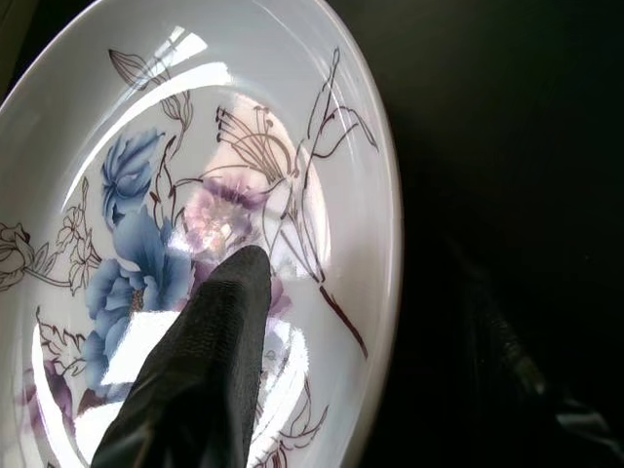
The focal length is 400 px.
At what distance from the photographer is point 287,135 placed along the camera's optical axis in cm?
12.5

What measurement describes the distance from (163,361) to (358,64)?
0.072m

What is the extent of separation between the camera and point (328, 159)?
0.365ft

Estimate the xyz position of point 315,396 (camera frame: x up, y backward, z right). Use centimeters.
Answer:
(-4.4, -10.3, 0.1)

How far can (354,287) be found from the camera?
101 millimetres

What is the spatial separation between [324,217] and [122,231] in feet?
0.302

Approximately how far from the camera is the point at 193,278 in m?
0.135

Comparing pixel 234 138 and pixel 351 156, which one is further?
pixel 234 138

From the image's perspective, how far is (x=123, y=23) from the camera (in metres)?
0.153

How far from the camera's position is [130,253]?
0.505 ft

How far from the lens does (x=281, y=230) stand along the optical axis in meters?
0.121

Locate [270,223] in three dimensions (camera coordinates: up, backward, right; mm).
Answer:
(2, -124, -13)

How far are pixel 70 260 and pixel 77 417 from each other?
64 millimetres

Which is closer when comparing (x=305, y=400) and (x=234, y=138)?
(x=305, y=400)

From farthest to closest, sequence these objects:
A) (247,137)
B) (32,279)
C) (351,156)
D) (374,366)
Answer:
(32,279)
(247,137)
(351,156)
(374,366)

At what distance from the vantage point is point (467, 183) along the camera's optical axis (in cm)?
9.7

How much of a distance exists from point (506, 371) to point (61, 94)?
0.618ft

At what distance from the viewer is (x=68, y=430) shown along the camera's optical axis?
0.483 ft

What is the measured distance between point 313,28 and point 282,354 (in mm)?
89

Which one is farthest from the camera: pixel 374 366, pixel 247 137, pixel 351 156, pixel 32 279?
pixel 32 279

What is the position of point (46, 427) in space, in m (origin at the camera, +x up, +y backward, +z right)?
(-0.077, -0.152, -0.102)

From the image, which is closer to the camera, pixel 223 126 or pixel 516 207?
pixel 516 207
